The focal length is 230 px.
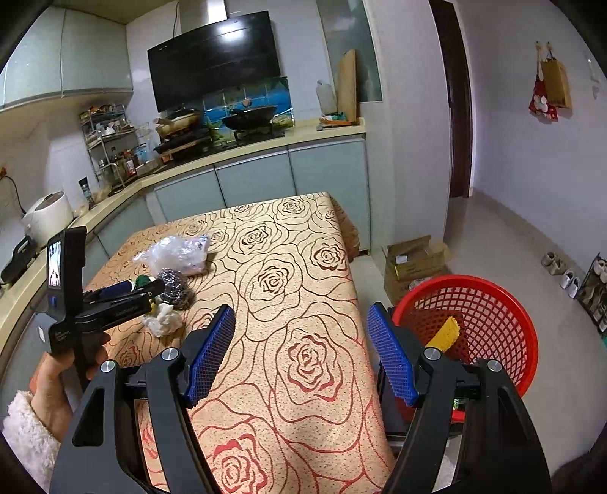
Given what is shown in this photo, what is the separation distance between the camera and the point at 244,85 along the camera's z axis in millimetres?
1237

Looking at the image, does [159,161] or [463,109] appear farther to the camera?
[463,109]

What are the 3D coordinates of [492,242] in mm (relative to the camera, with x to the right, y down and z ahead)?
(1359, -52, 1255)

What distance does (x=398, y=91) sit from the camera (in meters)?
0.669

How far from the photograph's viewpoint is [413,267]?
3.100 feet

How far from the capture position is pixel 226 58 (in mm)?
1036

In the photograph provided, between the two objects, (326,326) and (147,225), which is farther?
(147,225)

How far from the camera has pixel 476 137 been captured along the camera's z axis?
155.1cm

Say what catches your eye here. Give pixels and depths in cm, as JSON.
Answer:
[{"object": "cardboard box", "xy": [414, 262], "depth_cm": 94.0}, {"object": "yellow sponge", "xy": [448, 334], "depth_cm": 28.5}, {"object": "red basket", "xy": [493, 296], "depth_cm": 24.1}]

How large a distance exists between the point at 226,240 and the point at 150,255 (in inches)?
6.53

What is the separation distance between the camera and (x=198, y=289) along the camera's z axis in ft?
1.148

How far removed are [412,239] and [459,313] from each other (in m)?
0.824

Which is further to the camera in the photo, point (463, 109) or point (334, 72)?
point (463, 109)

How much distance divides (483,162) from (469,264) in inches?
47.58

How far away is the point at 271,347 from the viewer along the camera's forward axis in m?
0.243

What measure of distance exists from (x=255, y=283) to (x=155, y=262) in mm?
181

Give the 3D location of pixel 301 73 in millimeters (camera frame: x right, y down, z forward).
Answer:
(-1, -1169, 1230)

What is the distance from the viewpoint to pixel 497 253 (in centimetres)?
115.8
